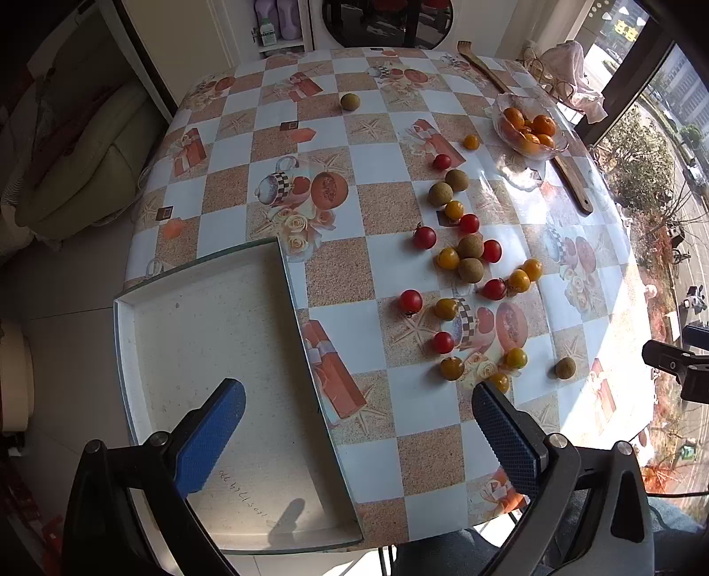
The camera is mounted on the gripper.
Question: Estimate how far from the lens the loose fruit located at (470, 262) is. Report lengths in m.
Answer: 0.240 m

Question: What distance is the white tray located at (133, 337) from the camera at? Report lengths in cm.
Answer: 23.2 cm

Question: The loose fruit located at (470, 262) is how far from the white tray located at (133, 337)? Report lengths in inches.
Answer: 14.5 in

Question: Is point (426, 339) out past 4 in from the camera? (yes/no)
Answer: yes

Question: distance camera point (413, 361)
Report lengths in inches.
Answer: 9.5 in

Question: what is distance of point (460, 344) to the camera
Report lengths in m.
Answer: 0.243 m

